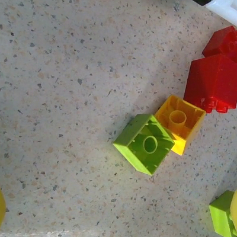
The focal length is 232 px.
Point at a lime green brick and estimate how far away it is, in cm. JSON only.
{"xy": [144, 143], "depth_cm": 16.9}
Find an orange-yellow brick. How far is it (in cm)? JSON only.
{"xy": [180, 122], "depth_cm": 18.4}
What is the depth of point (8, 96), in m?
0.141
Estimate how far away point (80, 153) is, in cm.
16.3
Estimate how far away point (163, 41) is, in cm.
19.8
